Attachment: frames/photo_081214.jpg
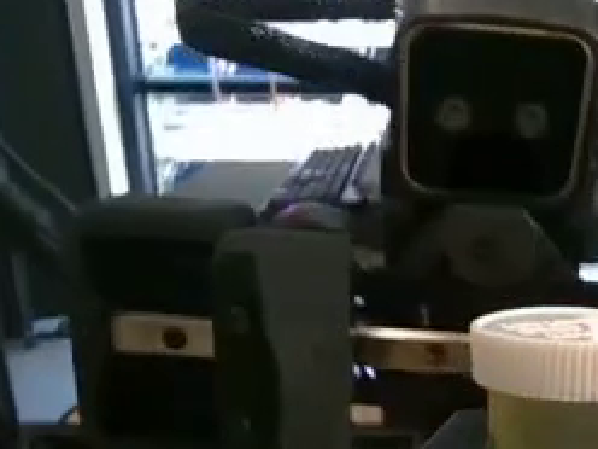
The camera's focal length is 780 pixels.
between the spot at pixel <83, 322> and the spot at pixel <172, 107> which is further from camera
spot at pixel <172, 107>
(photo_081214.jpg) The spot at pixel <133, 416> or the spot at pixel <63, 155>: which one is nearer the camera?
spot at pixel <133, 416>
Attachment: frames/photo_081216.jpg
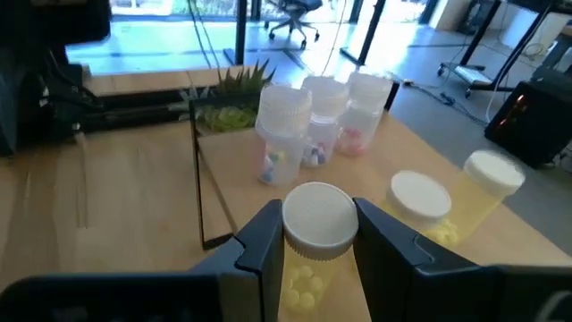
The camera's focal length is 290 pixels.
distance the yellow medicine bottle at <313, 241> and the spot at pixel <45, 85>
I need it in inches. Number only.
19
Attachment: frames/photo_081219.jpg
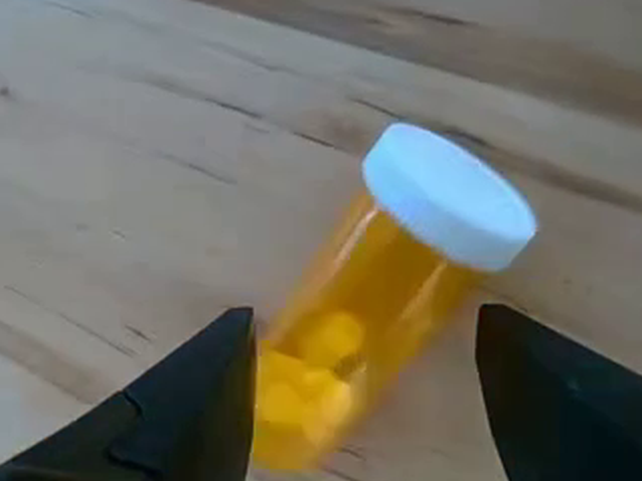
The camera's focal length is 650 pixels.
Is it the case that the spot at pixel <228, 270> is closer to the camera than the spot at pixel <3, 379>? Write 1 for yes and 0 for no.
1
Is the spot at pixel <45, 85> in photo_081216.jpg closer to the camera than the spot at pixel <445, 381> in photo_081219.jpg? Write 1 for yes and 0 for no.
0
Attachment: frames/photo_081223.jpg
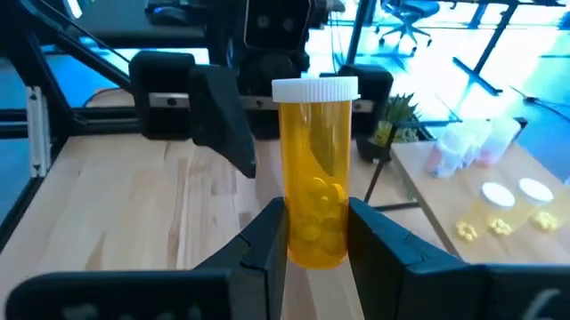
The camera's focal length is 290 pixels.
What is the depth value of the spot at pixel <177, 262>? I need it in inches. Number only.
15
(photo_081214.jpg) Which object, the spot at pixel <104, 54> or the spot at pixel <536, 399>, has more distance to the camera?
spot at pixel <104, 54>
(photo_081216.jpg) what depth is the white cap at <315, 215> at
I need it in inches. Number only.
4
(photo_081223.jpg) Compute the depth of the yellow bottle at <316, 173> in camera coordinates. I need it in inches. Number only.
4
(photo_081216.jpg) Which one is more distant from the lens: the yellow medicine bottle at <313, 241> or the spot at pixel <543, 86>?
spot at pixel <543, 86>
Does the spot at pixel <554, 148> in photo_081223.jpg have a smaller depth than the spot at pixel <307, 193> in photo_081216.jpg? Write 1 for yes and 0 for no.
0
